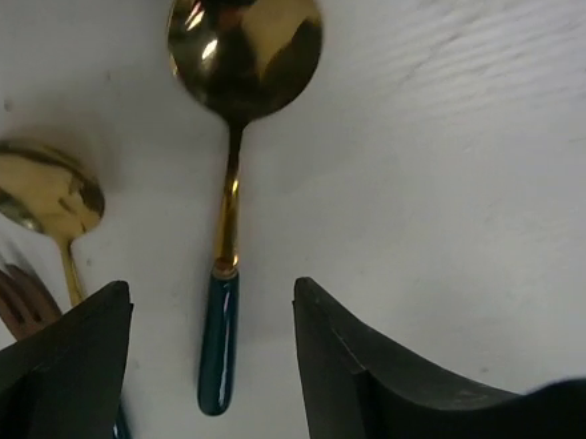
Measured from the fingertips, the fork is 9.3 centimetres away.
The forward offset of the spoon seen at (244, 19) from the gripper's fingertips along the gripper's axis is 4.5 centimetres.
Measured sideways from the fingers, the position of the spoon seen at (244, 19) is 0.9 centimetres to the right.
